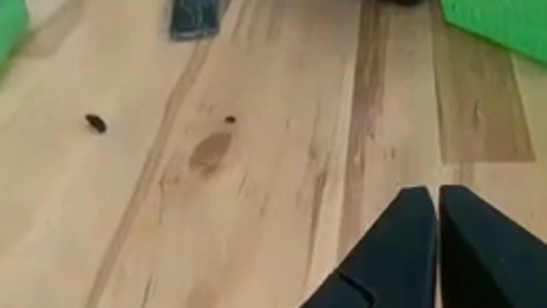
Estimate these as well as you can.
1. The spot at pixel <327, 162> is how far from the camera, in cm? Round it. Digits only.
32
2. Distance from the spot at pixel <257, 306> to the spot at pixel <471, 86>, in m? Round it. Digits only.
0.17
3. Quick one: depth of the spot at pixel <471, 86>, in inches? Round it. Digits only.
14
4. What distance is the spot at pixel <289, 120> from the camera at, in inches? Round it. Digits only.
14
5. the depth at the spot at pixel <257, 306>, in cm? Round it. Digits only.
27
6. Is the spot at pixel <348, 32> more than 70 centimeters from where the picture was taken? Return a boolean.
false
